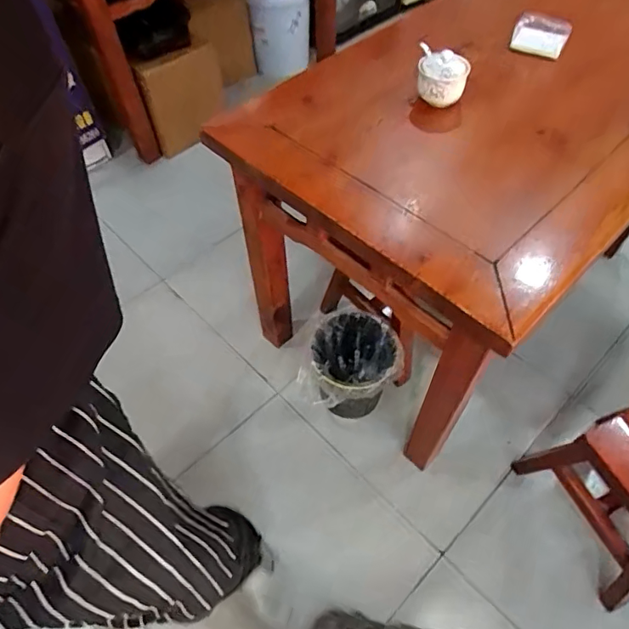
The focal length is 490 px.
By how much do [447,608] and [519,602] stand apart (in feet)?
0.567

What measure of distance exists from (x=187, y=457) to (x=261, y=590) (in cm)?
45.3

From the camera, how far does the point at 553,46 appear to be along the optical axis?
3.522ft

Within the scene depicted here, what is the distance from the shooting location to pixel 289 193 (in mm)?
858

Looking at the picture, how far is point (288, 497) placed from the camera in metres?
1.326

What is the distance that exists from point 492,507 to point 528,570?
0.515ft

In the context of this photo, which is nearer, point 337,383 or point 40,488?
point 40,488

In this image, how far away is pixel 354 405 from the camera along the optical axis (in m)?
1.333

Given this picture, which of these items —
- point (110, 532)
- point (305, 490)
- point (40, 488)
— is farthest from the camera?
point (305, 490)

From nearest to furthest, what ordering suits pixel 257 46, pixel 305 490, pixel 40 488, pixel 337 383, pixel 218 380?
pixel 40 488 → pixel 337 383 → pixel 305 490 → pixel 218 380 → pixel 257 46

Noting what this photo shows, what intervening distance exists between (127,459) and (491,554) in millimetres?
1012

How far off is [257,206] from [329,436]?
657mm

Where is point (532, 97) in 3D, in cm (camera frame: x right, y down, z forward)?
(50.9, -50.7, 115.0)

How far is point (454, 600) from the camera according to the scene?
3.740ft

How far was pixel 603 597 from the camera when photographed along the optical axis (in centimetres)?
111.2

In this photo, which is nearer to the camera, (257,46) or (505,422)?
(505,422)

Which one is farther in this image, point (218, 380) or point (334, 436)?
point (218, 380)

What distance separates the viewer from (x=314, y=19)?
226.7cm

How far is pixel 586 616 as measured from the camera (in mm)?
1128

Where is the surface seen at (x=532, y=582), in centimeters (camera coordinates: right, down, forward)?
(51.9, 63.8, 117.3)

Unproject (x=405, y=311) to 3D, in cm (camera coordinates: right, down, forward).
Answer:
(16.4, -0.5, 89.5)

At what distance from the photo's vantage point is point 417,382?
1461mm

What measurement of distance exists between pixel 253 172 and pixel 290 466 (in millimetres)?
814
